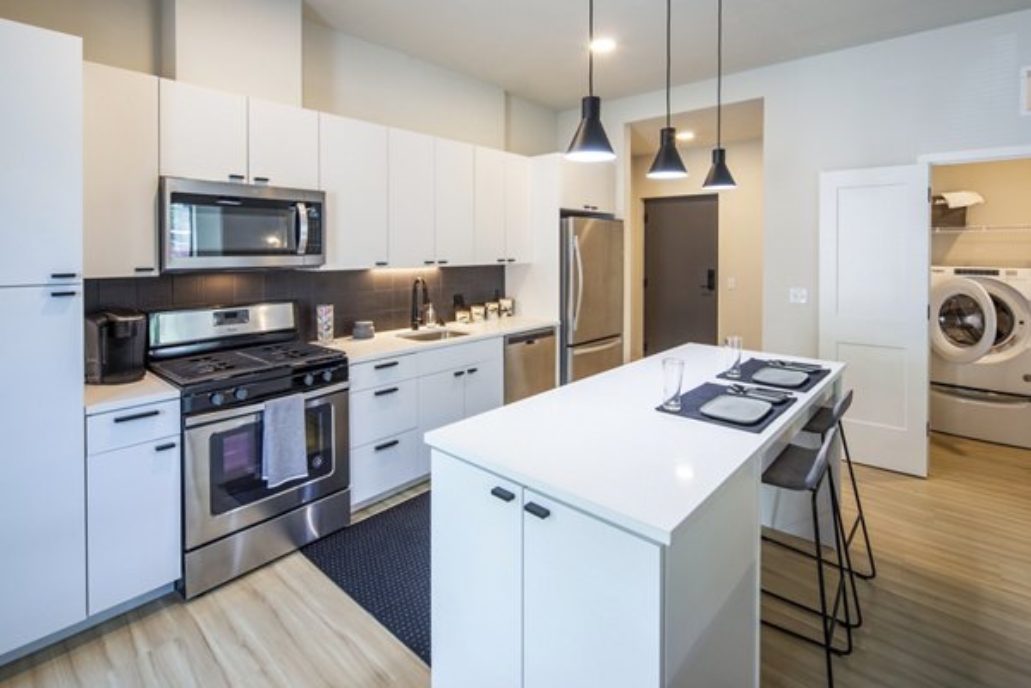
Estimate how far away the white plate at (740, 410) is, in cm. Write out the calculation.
Edges: (704, 403), (767, 415)
Real size ≈ 22.8 cm
Apparent size = √((767 - 704)² + (415 - 403)²) = 64 px
Focal length ≈ 560 px
Distance = focal length × real size / apparent size = 560 × 22.8 / 64 = 199.5 cm
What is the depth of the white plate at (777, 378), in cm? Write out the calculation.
Edges: (752, 374), (806, 381)
Real size ≈ 23.9 cm
Apparent size = √((806 - 752)² + (381 - 374)²) = 54 px
Distance = focal length × real size / apparent size = 560 × 23.9 / 54 = 247.9 cm
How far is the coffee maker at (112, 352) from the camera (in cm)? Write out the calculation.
Edges: (115, 310), (115, 384)
Real size ≈ 31.8 cm
Apparent size = 384 - 310 = 74 px
Distance = focal length × real size / apparent size = 560 × 31.8 / 74 = 240.6 cm
